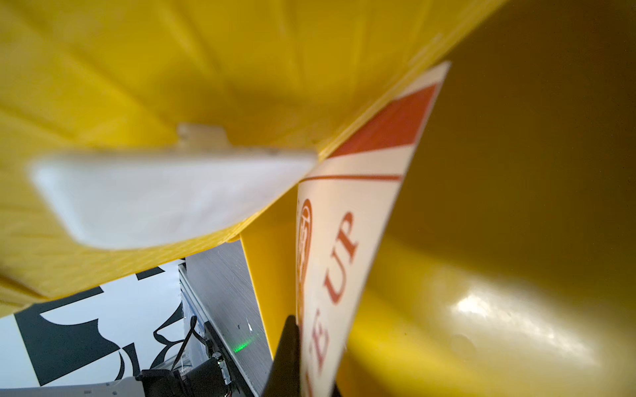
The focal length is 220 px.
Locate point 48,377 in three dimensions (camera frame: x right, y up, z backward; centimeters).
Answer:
(-56.4, -36.2, -48.6)

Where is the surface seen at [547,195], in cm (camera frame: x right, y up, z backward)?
(8.9, 0.2, -8.2)

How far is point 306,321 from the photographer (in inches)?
2.60

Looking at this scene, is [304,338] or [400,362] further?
[400,362]

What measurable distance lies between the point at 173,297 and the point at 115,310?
13.0 centimetres

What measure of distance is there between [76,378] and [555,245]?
2.797 feet

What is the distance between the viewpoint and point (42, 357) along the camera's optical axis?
1.555 ft

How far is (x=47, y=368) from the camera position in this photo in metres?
0.481

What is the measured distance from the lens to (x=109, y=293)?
533mm

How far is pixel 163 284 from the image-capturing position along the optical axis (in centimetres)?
61.6

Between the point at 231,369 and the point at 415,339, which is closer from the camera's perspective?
the point at 415,339

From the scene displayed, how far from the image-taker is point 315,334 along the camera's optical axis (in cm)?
5.9

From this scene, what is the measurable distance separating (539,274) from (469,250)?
23 millimetres

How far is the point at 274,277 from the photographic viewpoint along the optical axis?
0.159 m

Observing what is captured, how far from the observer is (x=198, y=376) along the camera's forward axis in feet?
1.254

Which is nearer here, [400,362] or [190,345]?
[400,362]

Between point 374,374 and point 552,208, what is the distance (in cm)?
14.0

